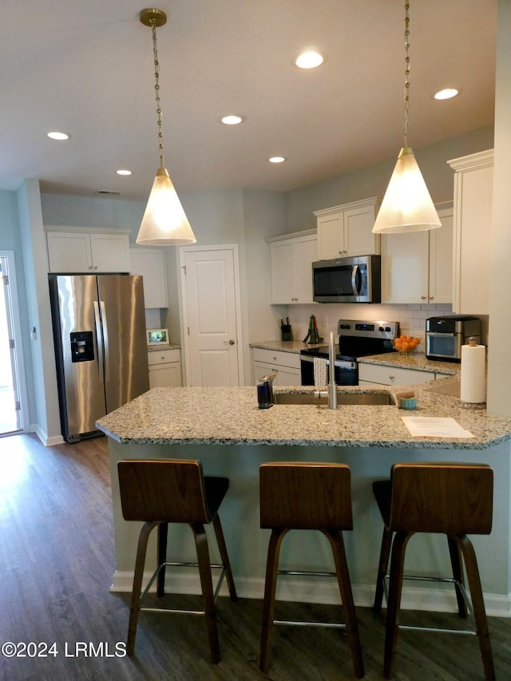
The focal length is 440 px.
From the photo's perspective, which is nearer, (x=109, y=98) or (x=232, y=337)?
(x=109, y=98)

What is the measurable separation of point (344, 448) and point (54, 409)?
367cm

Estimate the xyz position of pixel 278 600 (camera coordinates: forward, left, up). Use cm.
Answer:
(220, -11, -129)

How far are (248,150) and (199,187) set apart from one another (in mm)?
1358

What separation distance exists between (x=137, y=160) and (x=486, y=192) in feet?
9.11

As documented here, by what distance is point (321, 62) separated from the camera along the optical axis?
7.66ft

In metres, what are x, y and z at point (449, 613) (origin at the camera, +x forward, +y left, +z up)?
(2.07, -0.90, -1.27)

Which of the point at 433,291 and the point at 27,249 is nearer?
the point at 433,291

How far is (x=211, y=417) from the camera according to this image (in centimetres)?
212

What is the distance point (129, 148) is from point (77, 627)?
128 inches

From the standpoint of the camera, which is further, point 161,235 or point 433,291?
point 433,291

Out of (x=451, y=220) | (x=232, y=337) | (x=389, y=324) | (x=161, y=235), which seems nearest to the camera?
(x=161, y=235)

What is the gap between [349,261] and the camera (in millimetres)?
4195

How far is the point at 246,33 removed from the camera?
6.75 ft

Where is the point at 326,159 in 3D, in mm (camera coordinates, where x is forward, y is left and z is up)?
(4102, -660, 1674)

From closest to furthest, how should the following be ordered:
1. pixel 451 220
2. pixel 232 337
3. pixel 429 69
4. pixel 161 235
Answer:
pixel 161 235 → pixel 429 69 → pixel 451 220 → pixel 232 337

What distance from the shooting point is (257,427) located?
1931mm

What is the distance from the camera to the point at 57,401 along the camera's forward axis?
4.71m

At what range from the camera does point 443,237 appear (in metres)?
3.55

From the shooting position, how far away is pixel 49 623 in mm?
2129

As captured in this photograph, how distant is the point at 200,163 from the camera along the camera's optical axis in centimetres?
402

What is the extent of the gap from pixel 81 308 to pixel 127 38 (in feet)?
9.82

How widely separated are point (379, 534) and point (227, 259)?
372cm
